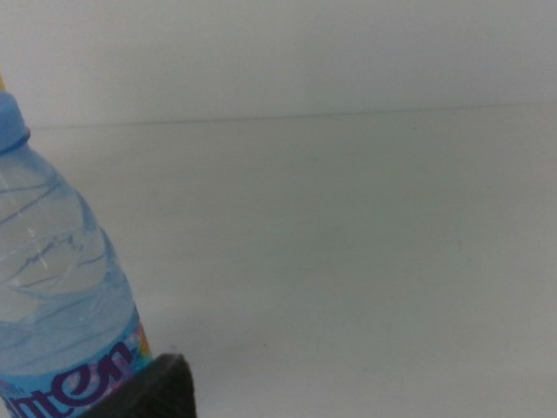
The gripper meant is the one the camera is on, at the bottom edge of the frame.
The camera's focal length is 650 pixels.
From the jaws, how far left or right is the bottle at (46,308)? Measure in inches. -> To line the gripper up with the bottle at (46,308), it needs to move 4.9 in left.
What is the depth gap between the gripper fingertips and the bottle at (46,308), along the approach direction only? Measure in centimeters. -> The gripper's remaining advance to be level with the bottle at (46,308) is 12.3 cm.
